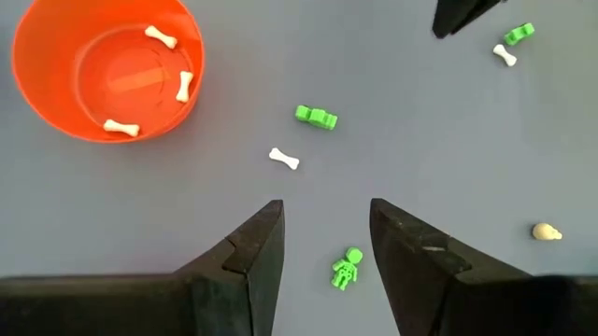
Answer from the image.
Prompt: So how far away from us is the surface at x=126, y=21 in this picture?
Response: 238 millimetres

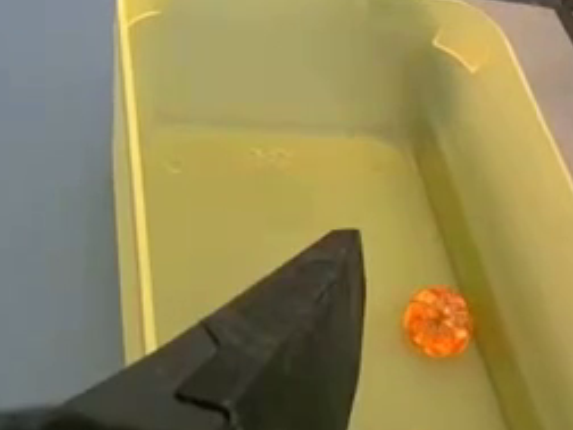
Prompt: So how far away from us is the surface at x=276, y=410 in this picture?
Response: 73 millimetres

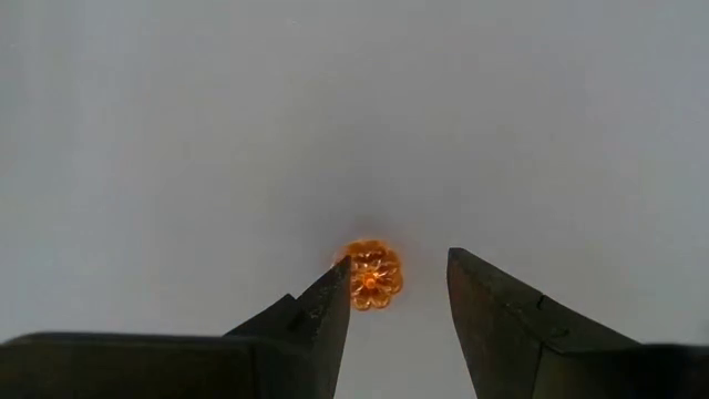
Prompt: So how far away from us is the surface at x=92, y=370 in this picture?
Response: 36 millimetres

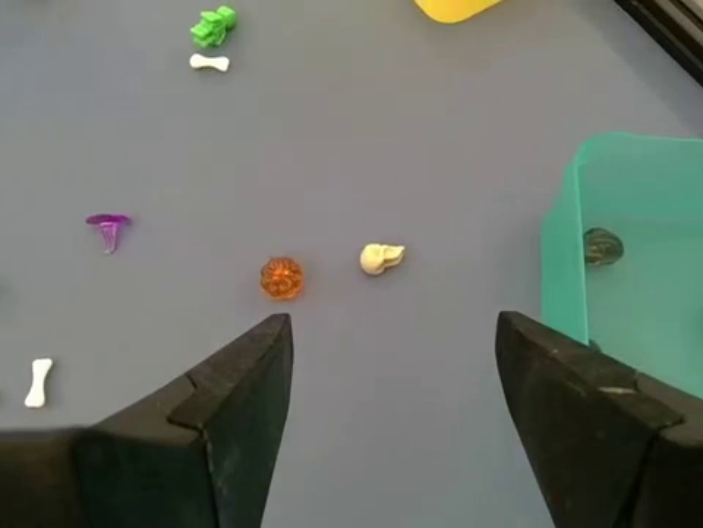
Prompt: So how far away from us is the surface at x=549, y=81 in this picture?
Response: 300 millimetres

